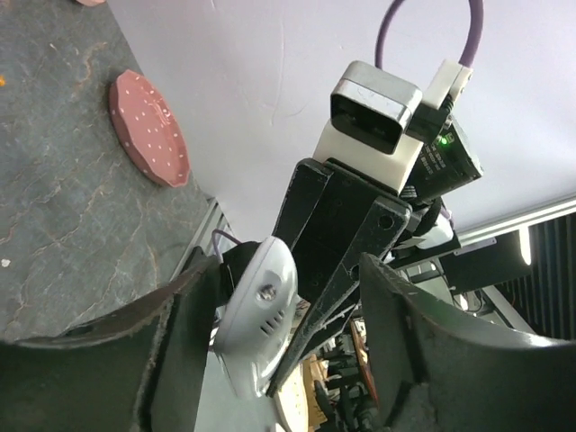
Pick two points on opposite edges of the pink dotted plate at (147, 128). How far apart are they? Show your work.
Actual size ~ 18.3 cm
Opposite edges: (117, 78), (179, 185)
Apparent size = sqrt((179 - 117)**2 + (185 - 78)**2) = 124 px
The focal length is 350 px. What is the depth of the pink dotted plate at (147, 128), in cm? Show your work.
Depth = focal length * actual size / apparent size = 350 * 18.3 / 124 = 51.7 cm
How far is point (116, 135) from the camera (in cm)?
49.3
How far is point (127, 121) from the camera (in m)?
0.508
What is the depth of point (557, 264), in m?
3.132
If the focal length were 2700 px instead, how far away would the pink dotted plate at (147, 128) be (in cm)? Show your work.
Depth = focal length * actual size / apparent size = 2700 * 18.3 / 124 = 398.5 cm
